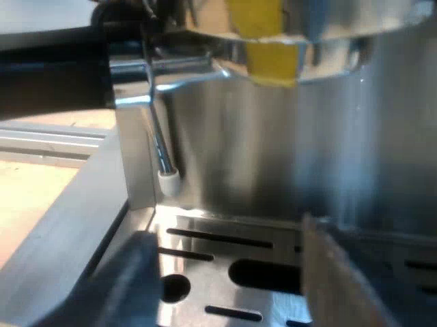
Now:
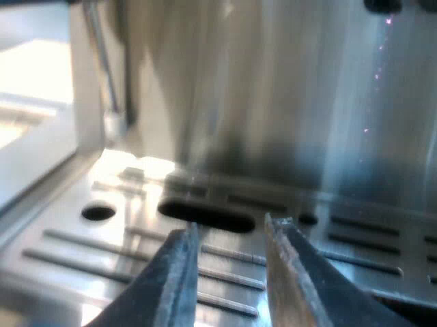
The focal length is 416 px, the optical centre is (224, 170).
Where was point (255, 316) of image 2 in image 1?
out of view
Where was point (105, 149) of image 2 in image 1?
[157, 205]
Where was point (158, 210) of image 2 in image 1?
[231, 278]
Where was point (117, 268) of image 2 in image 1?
out of view
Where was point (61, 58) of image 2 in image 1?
hidden
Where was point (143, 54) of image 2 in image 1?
[196, 118]
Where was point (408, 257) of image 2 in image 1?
out of view
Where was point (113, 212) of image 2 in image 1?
[188, 287]
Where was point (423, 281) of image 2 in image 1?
out of view
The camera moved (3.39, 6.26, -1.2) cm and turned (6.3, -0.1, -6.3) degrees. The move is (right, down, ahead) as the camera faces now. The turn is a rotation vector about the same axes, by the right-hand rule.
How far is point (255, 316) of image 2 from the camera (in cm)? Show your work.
Match in image 1: out of view, so can't triangulate
Depth ≈ 17.7 cm
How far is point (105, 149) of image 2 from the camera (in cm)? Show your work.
Match in image 1: (157, 205)
Lens distortion: small
Corrected for the turn = (157, 205) rotated by (-6.3, 0.1, 6.3) degrees = (151, 244)
Parallax in y = 244 − 149 = 95 px
Pixels from centre = 244 − 170 = 74 px
Depth = (focal length × move down − pixels from centre × move ahead) / parallax = (416 × 6.26 − 74 × (-1.2)) / 95 = (2604.16 − (-88.8)) / 95 = 2692.96 / 95 = 28.3 cm
